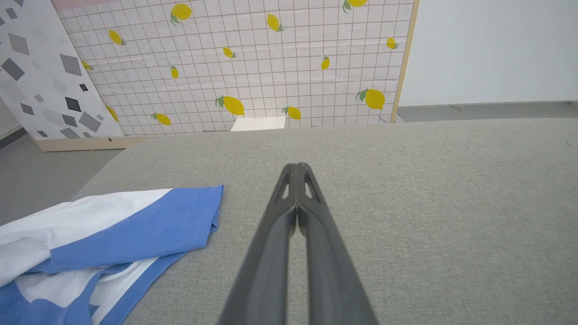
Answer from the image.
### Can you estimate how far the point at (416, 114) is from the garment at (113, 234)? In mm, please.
1301 mm

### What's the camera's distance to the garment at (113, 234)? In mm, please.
About 225 mm.

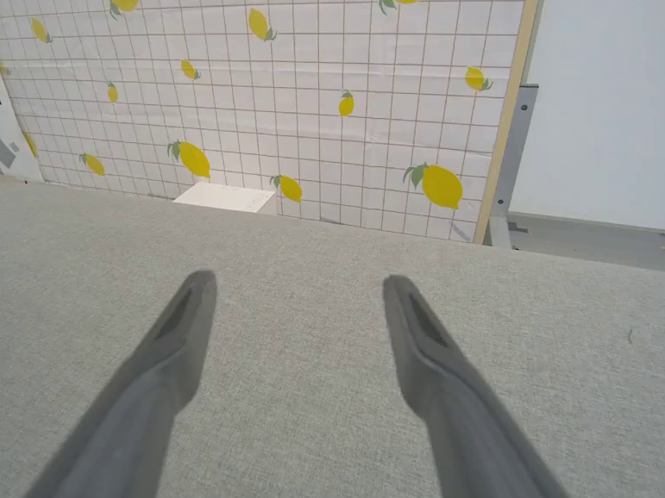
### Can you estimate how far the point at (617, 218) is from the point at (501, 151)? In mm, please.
391 mm

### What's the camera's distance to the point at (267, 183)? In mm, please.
About 1012 mm.

